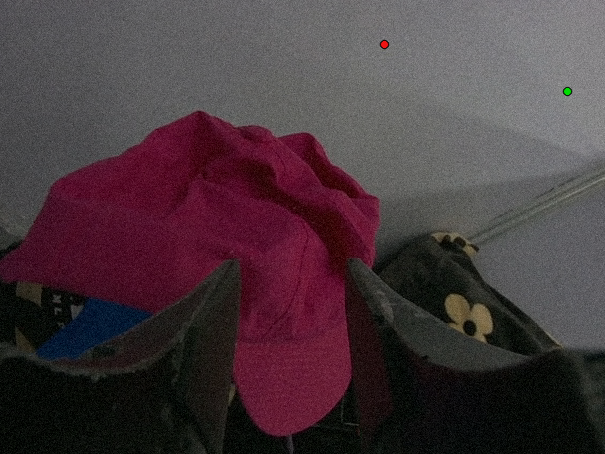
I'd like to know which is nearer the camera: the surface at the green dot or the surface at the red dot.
the surface at the red dot
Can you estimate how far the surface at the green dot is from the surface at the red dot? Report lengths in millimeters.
around 362 millimeters
